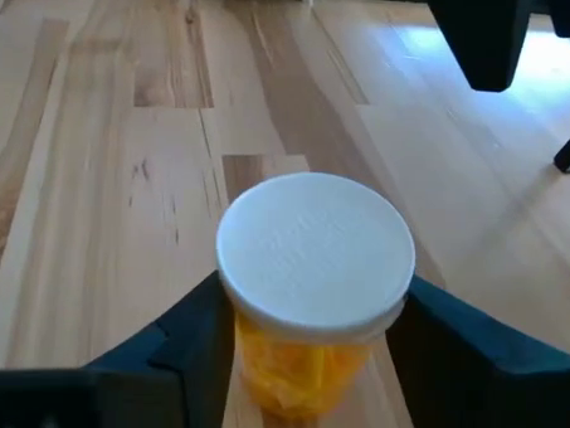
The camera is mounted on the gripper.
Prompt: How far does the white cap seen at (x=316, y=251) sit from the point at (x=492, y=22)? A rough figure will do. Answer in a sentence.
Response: Measured point to point, the point at (x=492, y=22) and the white cap seen at (x=316, y=251) are 9 cm apart.

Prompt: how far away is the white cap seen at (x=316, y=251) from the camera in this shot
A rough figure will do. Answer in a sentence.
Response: In camera coordinates, the white cap seen at (x=316, y=251) has a depth of 9 cm.

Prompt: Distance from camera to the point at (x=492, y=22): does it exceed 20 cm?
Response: no

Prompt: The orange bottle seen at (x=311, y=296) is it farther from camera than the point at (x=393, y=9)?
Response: no

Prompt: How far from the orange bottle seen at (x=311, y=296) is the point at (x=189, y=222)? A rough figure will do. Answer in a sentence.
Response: The vector from the point at (x=189, y=222) to the orange bottle seen at (x=311, y=296) has a length of 10 cm.

